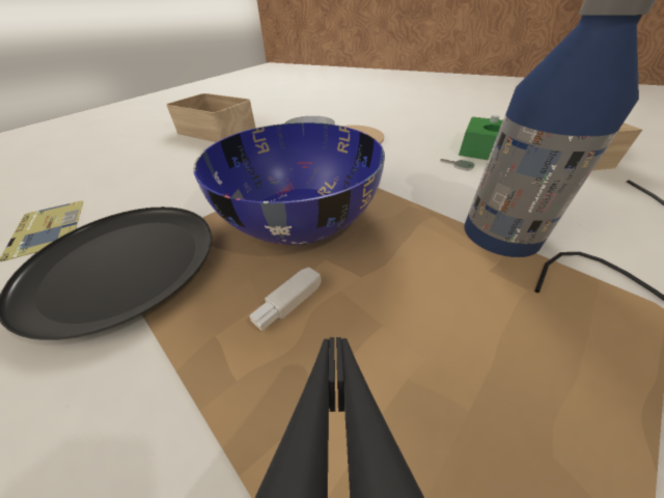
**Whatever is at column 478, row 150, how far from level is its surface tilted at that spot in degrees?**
90

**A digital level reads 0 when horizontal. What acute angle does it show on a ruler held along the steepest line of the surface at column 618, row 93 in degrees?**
60

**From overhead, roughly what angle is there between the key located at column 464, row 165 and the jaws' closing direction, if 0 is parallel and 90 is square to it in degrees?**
37

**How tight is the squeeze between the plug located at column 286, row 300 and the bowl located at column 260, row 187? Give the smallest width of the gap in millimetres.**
23

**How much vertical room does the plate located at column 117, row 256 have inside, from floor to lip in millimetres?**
8

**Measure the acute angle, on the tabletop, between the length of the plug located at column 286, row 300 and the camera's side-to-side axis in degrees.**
49

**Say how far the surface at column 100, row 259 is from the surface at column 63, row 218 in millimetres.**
108

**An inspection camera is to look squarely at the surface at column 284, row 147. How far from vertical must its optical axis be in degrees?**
73

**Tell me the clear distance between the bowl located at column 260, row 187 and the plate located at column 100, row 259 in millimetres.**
20

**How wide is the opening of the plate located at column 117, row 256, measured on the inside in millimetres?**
146

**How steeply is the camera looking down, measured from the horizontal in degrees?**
42

